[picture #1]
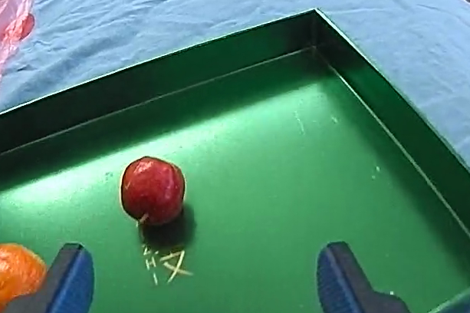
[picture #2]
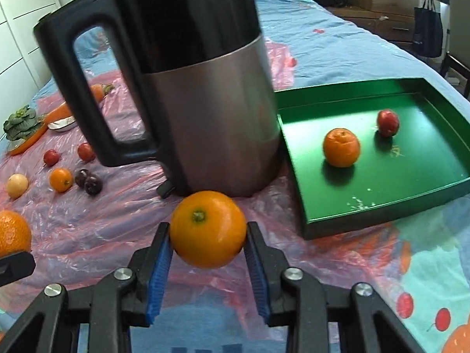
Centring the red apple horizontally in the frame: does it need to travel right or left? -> left
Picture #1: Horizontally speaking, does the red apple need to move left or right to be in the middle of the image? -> right
